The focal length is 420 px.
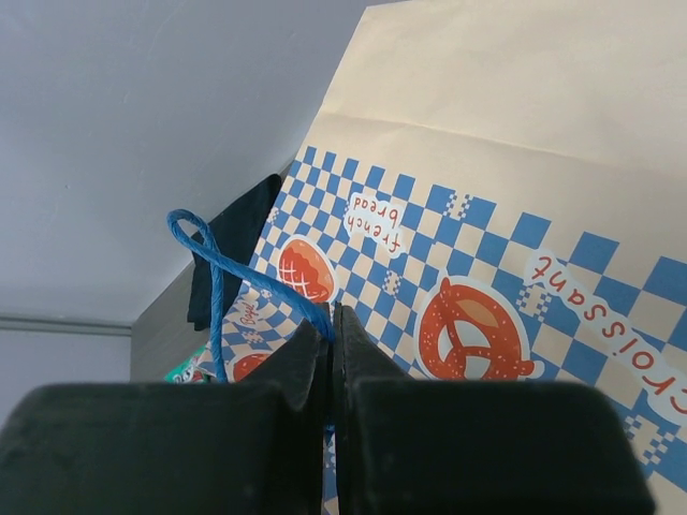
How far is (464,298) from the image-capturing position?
18.9 cm

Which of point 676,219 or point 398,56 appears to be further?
point 398,56

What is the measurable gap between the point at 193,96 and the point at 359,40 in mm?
304

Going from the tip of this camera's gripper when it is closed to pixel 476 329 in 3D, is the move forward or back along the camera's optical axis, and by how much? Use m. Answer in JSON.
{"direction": "forward", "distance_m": 0.033}

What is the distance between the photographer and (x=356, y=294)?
23.1 centimetres

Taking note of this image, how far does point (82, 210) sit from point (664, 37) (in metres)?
0.716

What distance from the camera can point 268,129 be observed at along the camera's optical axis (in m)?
0.569

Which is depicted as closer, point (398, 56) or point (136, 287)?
point (398, 56)

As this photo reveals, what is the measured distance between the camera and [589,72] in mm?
169

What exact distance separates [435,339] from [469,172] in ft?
0.263

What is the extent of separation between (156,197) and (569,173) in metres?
0.614

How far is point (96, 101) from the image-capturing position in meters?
0.489

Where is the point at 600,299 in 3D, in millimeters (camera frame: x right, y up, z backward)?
(97, -14, -154)

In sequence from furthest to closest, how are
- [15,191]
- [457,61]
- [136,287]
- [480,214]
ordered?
[136,287], [15,191], [457,61], [480,214]

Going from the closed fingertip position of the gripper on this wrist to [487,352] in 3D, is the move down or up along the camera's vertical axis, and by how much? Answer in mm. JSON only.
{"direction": "down", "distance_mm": 20}

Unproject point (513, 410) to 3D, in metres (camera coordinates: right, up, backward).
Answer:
(0.014, -0.012, -0.033)

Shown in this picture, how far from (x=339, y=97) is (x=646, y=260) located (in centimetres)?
20.1

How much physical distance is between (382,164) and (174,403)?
217 mm

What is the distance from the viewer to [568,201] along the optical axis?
0.168 meters

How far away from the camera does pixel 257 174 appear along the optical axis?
0.643 m

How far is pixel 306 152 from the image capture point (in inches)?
11.26

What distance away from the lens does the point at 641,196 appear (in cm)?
15.2

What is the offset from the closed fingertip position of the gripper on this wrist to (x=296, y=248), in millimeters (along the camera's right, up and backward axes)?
(-24, 27, -125)

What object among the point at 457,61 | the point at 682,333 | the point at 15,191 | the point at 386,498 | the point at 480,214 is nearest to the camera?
the point at 386,498

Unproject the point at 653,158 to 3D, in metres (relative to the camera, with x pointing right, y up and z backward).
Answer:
(0.115, 0.038, -0.152)

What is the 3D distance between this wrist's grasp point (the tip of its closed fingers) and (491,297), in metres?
0.075

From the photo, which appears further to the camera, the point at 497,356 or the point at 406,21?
the point at 406,21
